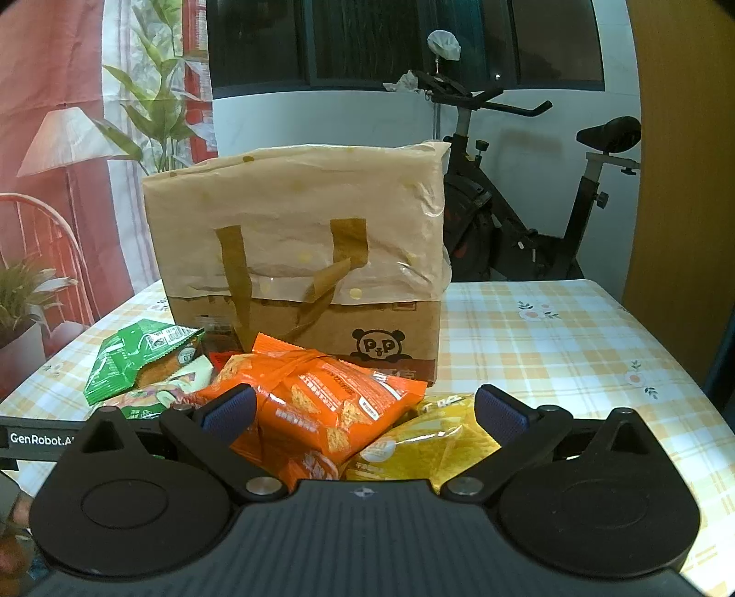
1. what depth is the spot at (238, 78) at
About 45.7in.
2. Is the spot at (547, 552) in front of the spot at (589, 368), as seen from the camera? (Y/N)
Y
3. For this image, is the camera closer to the spot at (426, 83) or not, when compared with the spot at (499, 151)? (Y/N)
Y
4. Given the spot at (549, 318) and the spot at (512, 389), return the one farther from the camera.
the spot at (549, 318)
